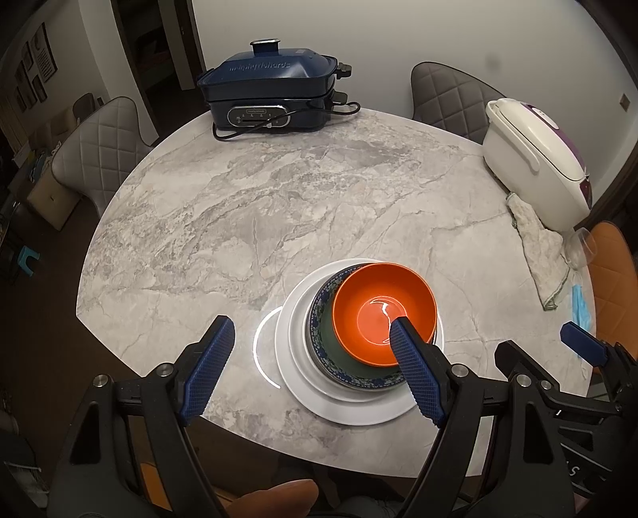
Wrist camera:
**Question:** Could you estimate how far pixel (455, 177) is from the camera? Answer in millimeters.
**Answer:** 463 mm

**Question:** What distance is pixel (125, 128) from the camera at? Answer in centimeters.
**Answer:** 71.1 cm

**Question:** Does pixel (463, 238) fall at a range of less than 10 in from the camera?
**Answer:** no

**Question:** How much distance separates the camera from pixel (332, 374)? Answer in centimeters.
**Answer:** 23.3 cm

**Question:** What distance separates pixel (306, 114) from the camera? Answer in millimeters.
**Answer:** 485 mm

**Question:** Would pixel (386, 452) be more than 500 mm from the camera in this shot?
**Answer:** no

